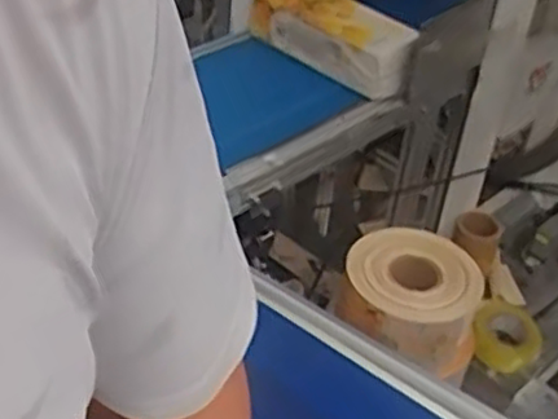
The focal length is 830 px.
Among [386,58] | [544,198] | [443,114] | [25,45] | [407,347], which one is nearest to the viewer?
[25,45]

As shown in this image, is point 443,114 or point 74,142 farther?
point 443,114

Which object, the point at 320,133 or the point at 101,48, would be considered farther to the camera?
the point at 320,133

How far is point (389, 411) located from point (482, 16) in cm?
83.7

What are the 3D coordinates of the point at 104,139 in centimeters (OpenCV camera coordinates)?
(-6.2, -2.5, 29.2)

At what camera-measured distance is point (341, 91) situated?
1.50 metres

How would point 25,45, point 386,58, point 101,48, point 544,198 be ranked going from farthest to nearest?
point 544,198, point 386,58, point 101,48, point 25,45

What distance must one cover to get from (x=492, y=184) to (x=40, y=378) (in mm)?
1906

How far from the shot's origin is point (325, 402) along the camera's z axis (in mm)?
1056

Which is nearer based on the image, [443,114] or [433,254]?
[433,254]

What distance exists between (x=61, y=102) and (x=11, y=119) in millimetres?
23

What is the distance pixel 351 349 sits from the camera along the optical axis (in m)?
1.15

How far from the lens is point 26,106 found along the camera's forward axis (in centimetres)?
26.0

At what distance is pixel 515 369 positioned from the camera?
1656mm

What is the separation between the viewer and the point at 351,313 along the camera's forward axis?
1.30 metres

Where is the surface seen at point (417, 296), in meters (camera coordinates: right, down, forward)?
(0.216, 0.137, 1.290)

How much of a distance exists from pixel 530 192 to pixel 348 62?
724 millimetres

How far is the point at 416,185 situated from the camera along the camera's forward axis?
1.76 metres

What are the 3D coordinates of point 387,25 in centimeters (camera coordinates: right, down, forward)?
(19.5, -33.0, 149.8)

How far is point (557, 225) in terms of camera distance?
6.309 ft

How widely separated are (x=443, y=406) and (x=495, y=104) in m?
0.84

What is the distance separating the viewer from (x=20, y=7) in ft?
0.84

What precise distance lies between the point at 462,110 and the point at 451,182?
168mm
